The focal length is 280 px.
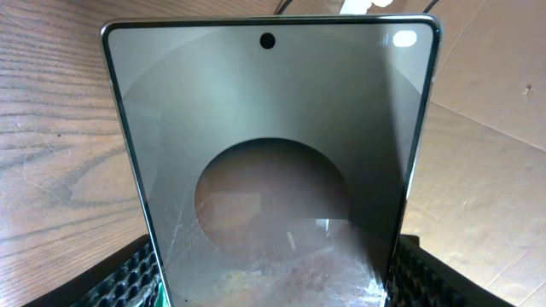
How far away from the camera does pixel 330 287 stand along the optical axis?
9.4cm

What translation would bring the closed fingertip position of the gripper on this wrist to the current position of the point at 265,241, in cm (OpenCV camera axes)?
(-0.2, -0.6, -0.9)

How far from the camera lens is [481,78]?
2.366 ft

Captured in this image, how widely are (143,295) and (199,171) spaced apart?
0.05m

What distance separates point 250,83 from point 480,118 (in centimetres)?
87.5

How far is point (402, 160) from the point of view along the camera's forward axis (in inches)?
2.89

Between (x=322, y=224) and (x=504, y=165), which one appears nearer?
(x=322, y=224)

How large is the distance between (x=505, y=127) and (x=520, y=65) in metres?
0.15

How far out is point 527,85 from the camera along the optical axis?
0.68 meters

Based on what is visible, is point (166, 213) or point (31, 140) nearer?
point (166, 213)

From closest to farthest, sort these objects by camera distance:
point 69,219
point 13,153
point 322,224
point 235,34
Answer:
point 235,34 < point 322,224 < point 13,153 < point 69,219

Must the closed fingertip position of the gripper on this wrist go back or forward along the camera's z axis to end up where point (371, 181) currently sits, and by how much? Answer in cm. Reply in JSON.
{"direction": "back", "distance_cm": 1.9}

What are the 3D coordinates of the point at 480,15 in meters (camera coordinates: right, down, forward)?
(0.525, -0.353, 0.700)

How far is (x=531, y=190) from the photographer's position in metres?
0.70

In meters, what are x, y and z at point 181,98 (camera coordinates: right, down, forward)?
(-0.023, -0.014, 0.068)

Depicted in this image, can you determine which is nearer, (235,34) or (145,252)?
(235,34)

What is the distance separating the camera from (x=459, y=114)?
759 mm

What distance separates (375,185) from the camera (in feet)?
0.25

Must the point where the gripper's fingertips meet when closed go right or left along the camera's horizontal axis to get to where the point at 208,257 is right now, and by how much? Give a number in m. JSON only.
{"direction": "left", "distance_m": 0.020}

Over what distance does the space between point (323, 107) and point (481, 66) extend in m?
0.86

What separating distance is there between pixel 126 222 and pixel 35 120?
14.9 centimetres

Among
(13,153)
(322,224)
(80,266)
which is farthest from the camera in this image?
(80,266)

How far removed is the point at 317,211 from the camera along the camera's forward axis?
0.08 metres

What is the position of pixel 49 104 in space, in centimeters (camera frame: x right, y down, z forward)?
(-13.8, -3.0, 16.7)

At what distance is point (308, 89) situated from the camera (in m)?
0.07

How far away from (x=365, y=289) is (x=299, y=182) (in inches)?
1.84

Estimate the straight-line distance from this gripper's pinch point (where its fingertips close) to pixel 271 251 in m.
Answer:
0.008
